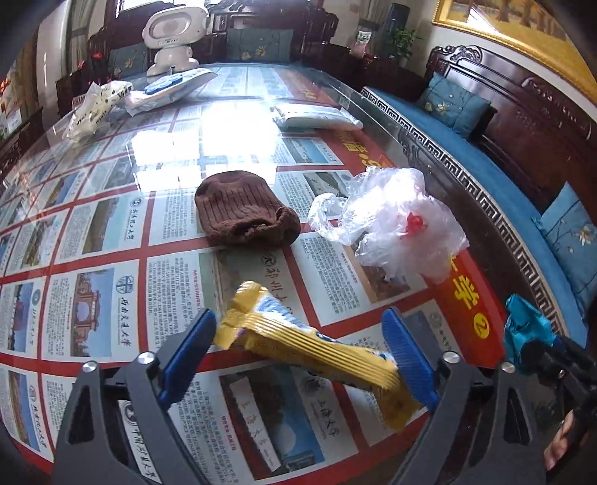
sensor-to-point (169, 111) distance (centimetres) = 29.7
depth to the yellow wrapper at (336, 354) (centimetres) = 8.9
the brown knit hat at (243, 213) distance to camera (centimetres) = 15.7
depth reading for point (191, 404) (centimetres) = 9.0
